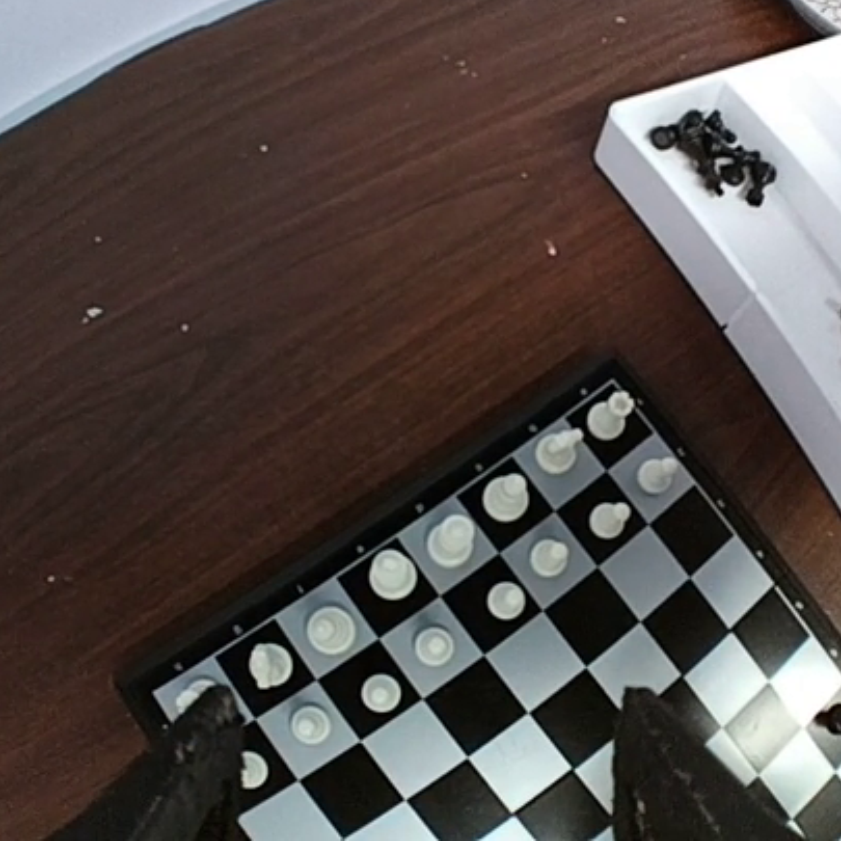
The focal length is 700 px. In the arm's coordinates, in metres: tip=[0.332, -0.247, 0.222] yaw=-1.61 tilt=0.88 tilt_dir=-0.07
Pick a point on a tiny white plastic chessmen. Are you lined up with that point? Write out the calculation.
Tiny white plastic chessmen: at (555, 451)
Where the gripper would land if lowered vertically: (412, 696)
Gap right in the image ≈ 0.059 m
Gap up in the image ≈ 0.102 m
Image right, in the arm's axes = (cos(yaw), sin(yaw)) = (cos(-1.61), sin(-1.61)) = (-0.039, -0.999)
Image up, in the arm's axes = (-sin(yaw), cos(yaw)) = (0.999, -0.039)
Move = gap right × image right + gap up × image up = 0.059 × (-0.039, -0.999) + 0.102 × (0.999, -0.039) = (0.100, -0.063) m
Goal = tip + move = (0.332, -0.247) + (0.100, -0.063) = (0.432, -0.310) m
Length of the move = √(0.100² + (-0.063)²) = 0.118 m
Lined up (within 0.02 m)? 0.118 ≥ 0.02, so no
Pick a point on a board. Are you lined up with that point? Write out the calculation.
Board: at (684, 607)
Where the gripper would land if lowered vertically: (412, 696)
Gap right in the image ≈ 0.121 m
Gap up in the image ≈ 0.035 m
Image right, in the arm's axes = (cos(yaw), sin(yaw)) = (cos(-1.61), sin(-1.61)) = (-0.039, -0.999)
Image up, in the arm's axes = (-sin(yaw), cos(yaw)) = (0.999, -0.039)
Move = gap right × image right + gap up × image up = 0.121 × (-0.039, -0.999) + 0.035 × (0.999, -0.039) = (0.030, -0.122) m
Goal = tip + move = (0.332, -0.247) + (0.030, -0.122) = (0.362, -0.369) m
Length of the move = √(0.030² + (-0.122)²) = 0.126 m
Lined up (within 0.02 m)? 0.126 ≥ 0.02, so no
